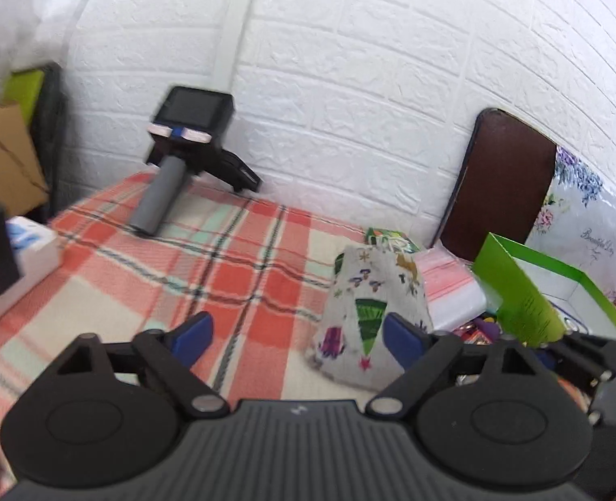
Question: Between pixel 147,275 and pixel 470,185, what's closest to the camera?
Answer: Pixel 147,275

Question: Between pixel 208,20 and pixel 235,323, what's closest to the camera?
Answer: Pixel 235,323

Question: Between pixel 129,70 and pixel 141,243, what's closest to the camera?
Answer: Pixel 141,243

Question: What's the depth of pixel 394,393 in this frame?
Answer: 65 mm

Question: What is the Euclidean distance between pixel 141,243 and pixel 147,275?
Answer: 47 mm

